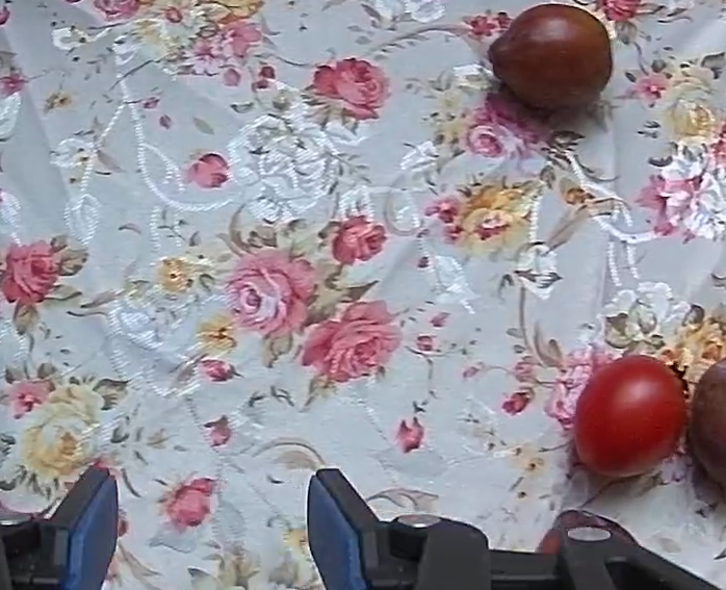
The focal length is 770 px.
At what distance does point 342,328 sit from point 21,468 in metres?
0.11

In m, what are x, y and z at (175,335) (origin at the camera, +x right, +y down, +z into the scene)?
(-0.056, 0.012, 0.226)

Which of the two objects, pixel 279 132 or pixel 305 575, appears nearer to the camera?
pixel 305 575

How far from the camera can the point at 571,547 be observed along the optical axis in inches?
3.51

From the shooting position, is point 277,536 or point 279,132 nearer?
point 277,536

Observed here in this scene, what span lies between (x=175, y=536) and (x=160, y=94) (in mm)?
143

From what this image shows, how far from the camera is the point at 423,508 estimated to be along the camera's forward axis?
0.702ft

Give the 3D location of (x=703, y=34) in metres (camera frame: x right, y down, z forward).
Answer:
(0.128, -0.093, 0.255)

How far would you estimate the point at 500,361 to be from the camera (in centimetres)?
22.6

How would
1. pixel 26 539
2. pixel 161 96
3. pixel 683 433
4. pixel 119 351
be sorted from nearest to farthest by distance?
pixel 26 539
pixel 683 433
pixel 119 351
pixel 161 96

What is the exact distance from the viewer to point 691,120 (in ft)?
0.81

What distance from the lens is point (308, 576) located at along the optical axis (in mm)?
208

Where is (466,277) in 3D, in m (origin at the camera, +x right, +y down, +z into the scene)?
(0.031, -0.005, 0.232)

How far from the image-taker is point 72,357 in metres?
0.22

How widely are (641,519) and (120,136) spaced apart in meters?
0.20

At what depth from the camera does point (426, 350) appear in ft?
0.74

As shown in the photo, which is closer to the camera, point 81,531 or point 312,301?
point 81,531

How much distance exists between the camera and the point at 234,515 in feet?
0.70

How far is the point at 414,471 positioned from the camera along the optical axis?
21.7 cm

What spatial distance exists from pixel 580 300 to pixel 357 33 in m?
0.11

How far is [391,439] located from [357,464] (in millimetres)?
12

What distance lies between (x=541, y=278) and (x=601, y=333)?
0.03 metres

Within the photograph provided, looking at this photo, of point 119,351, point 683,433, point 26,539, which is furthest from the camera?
point 119,351
